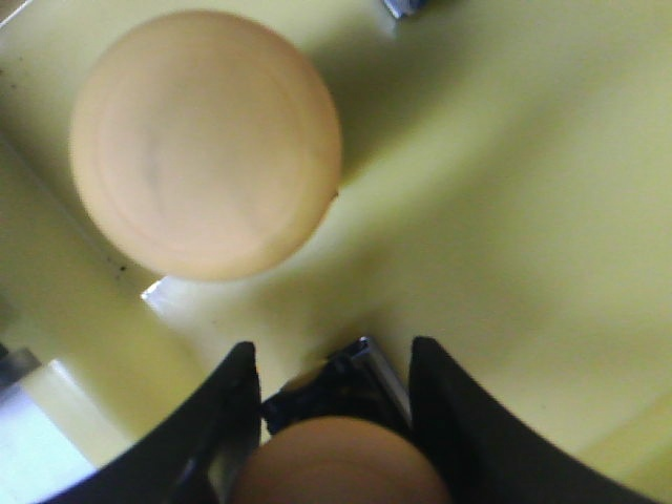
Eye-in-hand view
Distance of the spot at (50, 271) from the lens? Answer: Its depth is about 13.9 centimetres.
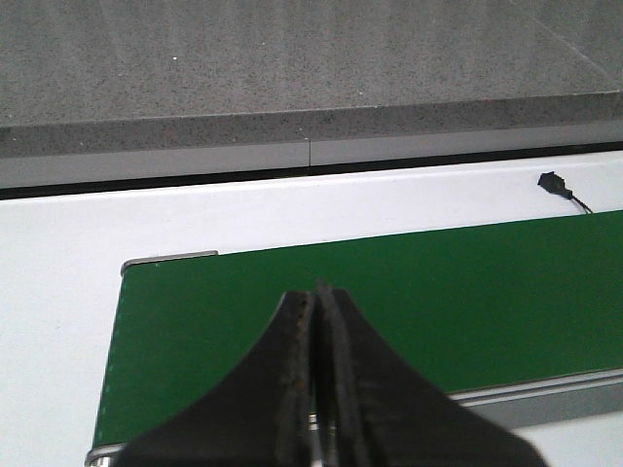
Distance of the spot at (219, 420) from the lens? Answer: Its depth is about 6.3 centimetres.
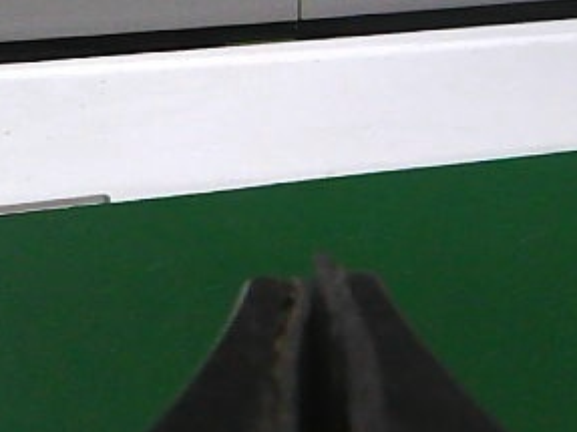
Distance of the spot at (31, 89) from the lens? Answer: Its depth is about 56.7 centimetres.
